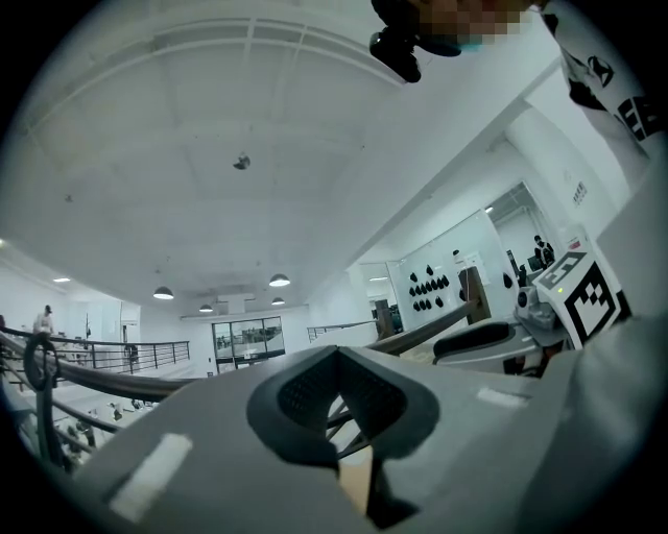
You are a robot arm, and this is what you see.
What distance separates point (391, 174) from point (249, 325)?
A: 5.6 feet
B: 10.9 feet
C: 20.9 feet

C

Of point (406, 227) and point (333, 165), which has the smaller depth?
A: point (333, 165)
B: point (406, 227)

A

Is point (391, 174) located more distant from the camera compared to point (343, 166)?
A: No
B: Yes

A

